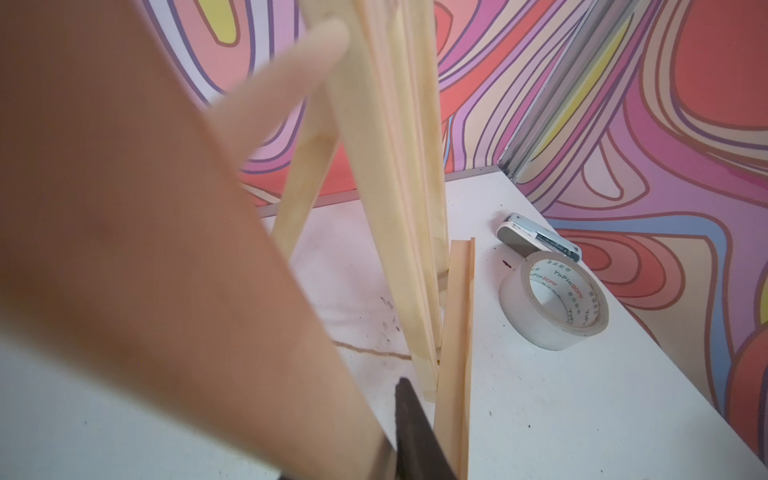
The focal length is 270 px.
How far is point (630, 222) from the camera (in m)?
0.372
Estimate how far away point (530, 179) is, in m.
0.511
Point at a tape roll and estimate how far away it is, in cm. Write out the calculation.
Location: (553, 301)
Edge pixels: (522, 335), (586, 272)
Apparent size = √((586 − 522)² + (335 − 272)²) = 90 px
Physical size ≈ 10.7 cm
Depth = focal length × physical size ÷ apparent size = 270 × 10.7 ÷ 90 = 32.1 cm
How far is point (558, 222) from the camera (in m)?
0.473
